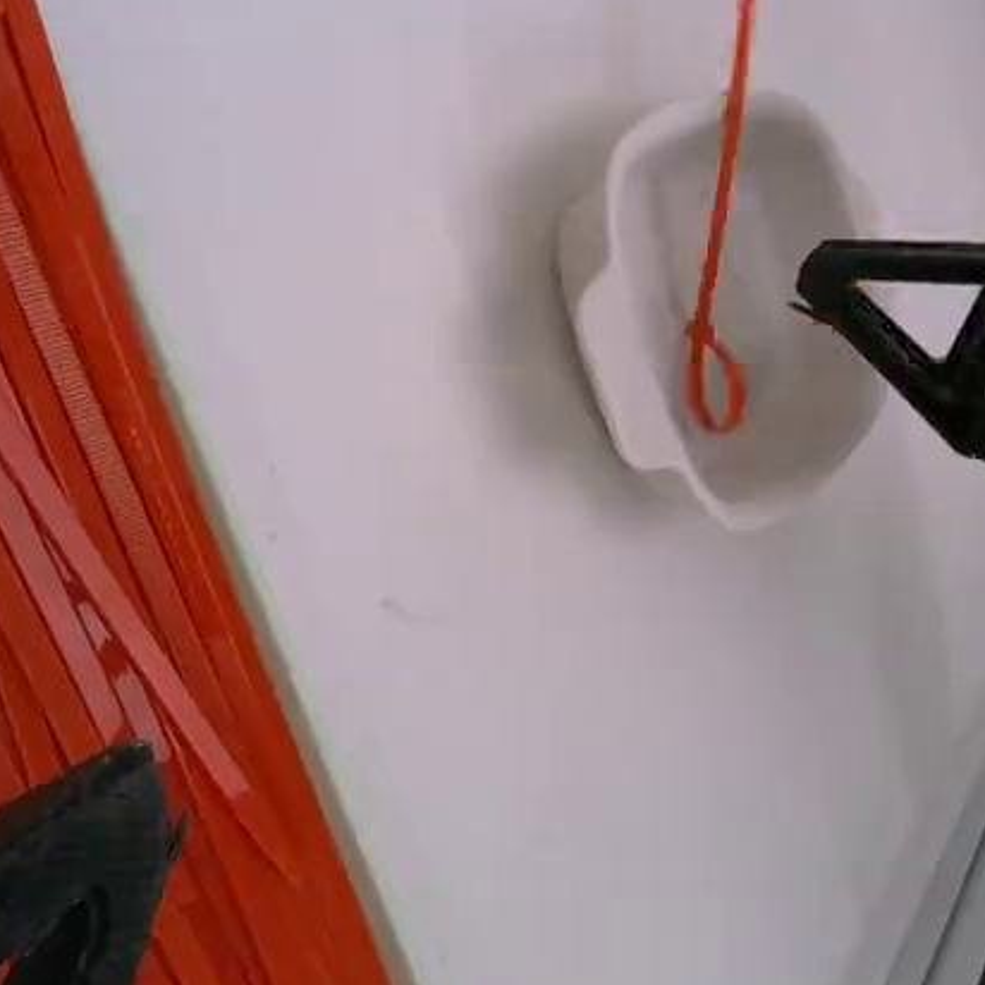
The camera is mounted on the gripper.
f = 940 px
Prompt: How far away along the pointing direction is the white bowl near (627, 295) from the gripper fingertips?
Response: 19.8 centimeters in the pointing direction.

